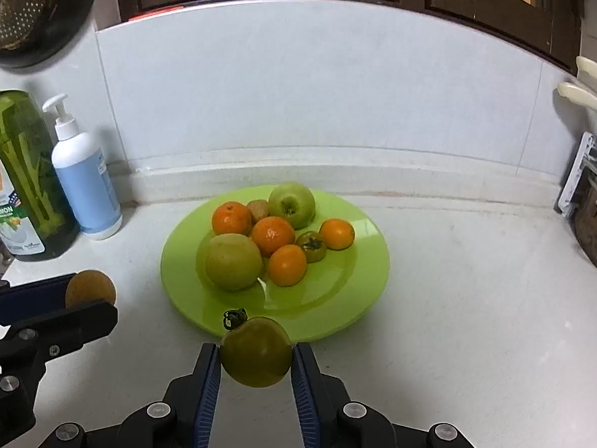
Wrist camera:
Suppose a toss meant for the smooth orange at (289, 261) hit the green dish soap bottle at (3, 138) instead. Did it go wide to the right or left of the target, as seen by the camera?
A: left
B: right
A: left
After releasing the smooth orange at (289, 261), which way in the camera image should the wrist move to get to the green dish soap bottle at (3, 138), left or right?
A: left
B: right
A: left
